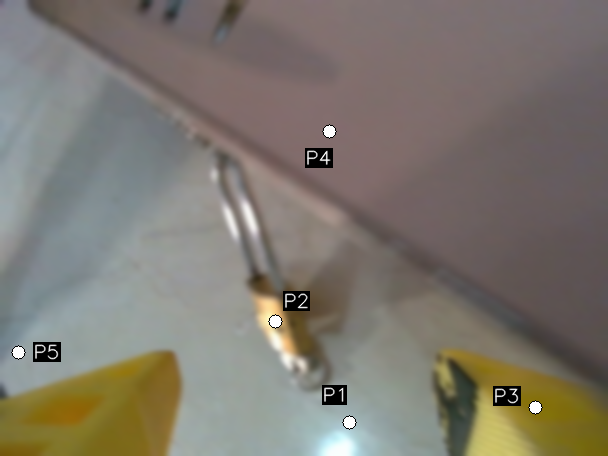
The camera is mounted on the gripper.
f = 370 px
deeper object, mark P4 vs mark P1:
Mark P4.
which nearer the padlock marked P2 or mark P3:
Mark P3.
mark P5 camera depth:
28.4 cm.
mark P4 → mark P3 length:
12.9 cm.
